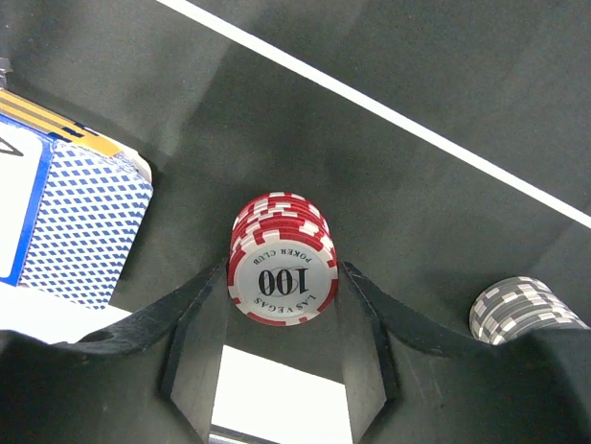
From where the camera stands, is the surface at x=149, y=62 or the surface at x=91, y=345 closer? The surface at x=91, y=345.
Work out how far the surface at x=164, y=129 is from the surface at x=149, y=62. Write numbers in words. Two centimetres.
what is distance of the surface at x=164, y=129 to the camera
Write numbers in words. Fourteen centimetres.
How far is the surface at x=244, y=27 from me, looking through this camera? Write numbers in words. Thirteen centimetres.
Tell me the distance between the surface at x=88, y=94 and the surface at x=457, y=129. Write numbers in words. Fourteen centimetres.
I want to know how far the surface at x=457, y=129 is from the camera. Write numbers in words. Fifteen centimetres.
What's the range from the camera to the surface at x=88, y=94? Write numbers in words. Thirteen centimetres.
